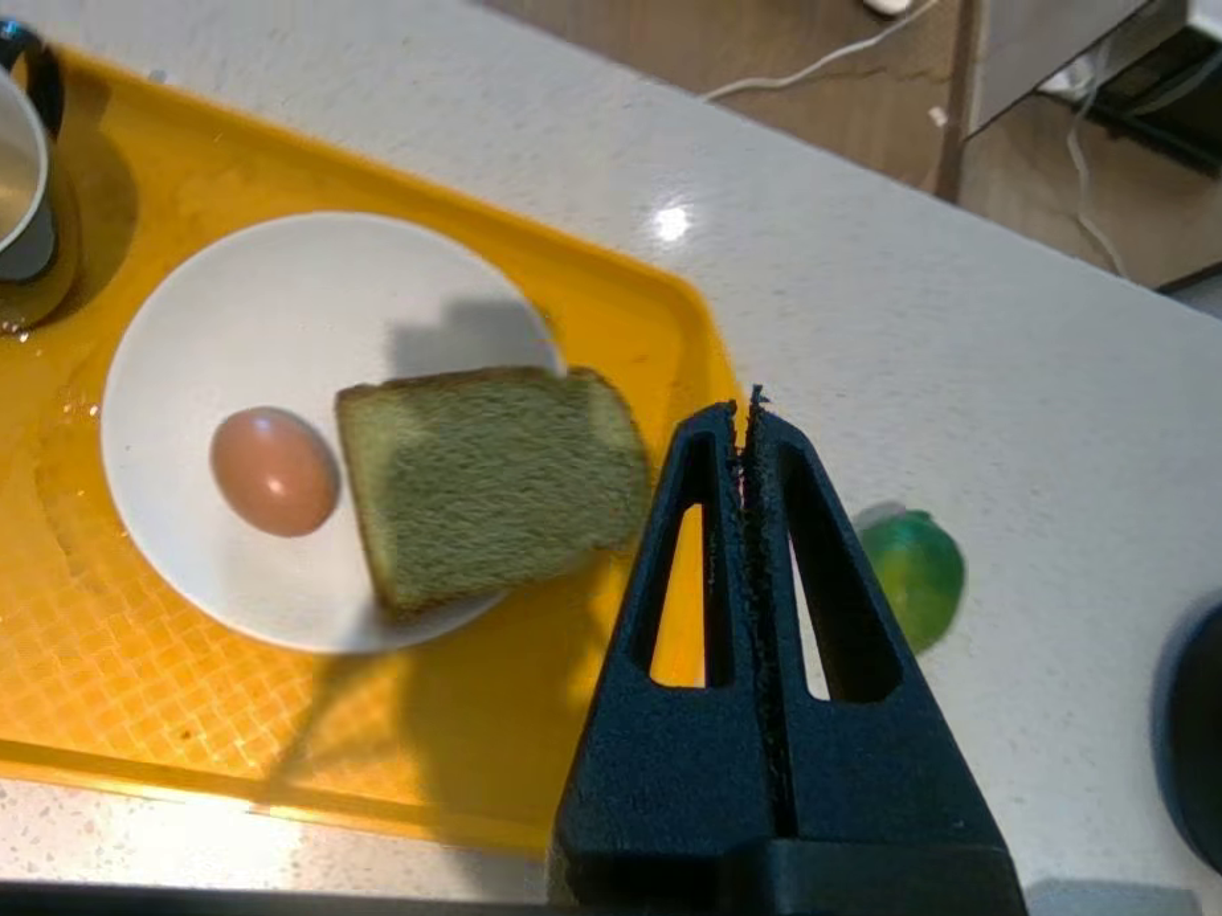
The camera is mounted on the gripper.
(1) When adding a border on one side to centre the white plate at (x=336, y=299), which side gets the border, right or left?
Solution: Left.
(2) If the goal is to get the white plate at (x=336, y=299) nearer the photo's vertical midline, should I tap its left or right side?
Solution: Left.
